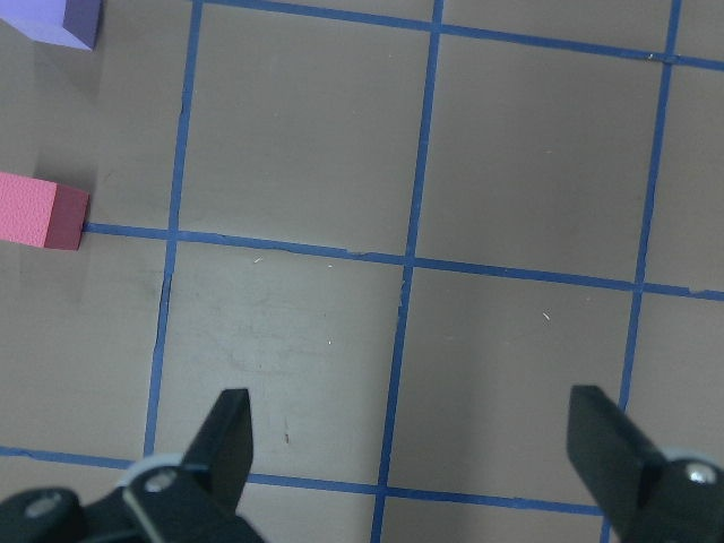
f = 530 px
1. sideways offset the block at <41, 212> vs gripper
Left by 0.310 meters.
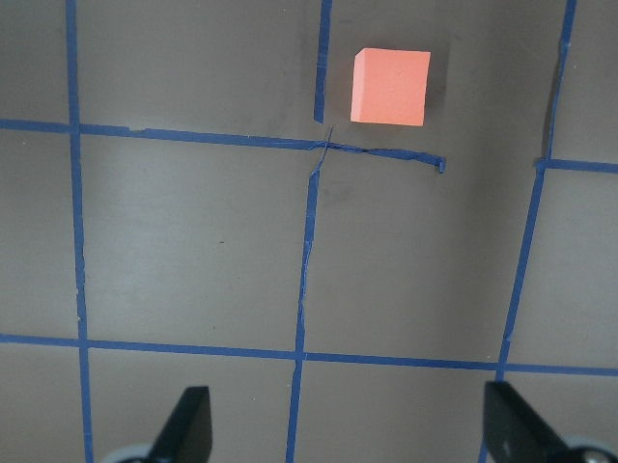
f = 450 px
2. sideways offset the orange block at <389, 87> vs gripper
Right by 0.054 meters.
